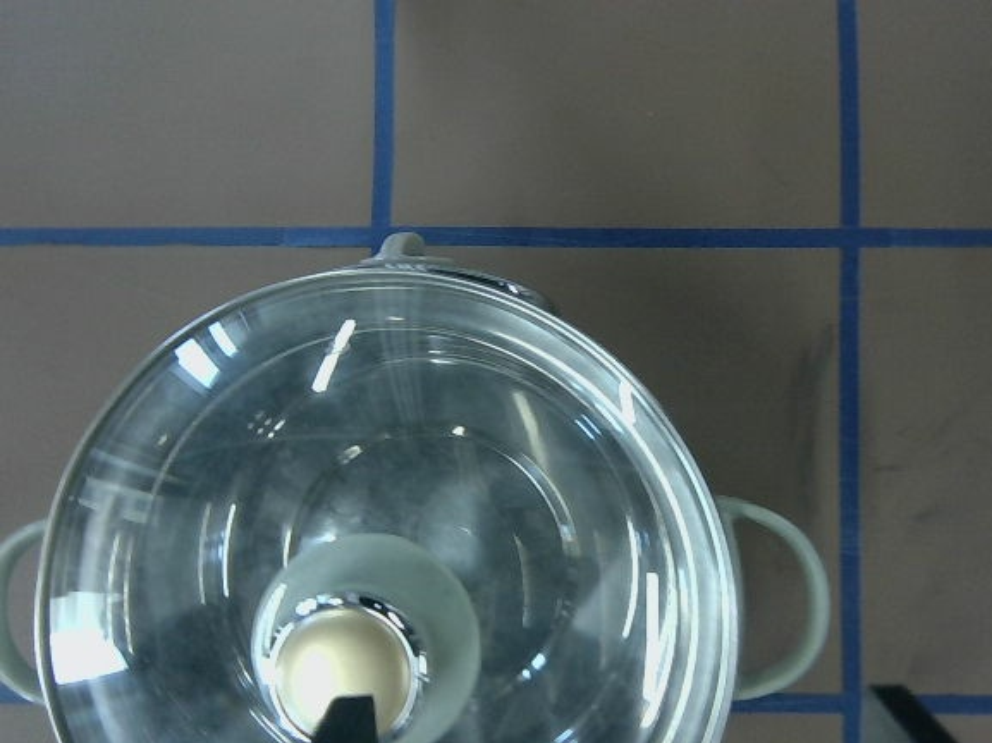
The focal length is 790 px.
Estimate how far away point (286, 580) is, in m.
0.240
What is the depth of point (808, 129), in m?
0.412
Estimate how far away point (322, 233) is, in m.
0.413
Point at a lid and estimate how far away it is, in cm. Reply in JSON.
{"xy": [380, 480], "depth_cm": 31.1}
